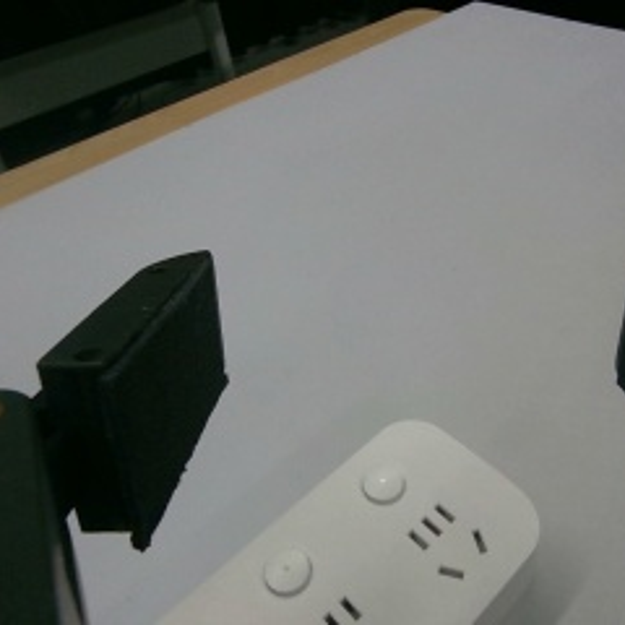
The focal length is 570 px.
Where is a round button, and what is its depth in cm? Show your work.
Position in the image: (287, 569)
Endpoints: (266, 584), (311, 562)
Apparent size = sqrt((311 - 266)**2 + (584 - 562)**2) = 50 px
True size ~ 1.5 cm
Distance = focal length * true size / apparent size = 570 * 1.5 / 50 = 17.1 cm
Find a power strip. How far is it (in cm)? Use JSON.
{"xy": [399, 548], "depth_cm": 18.1}
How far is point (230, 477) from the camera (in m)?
0.239
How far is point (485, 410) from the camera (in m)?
0.256
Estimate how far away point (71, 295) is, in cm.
33.4
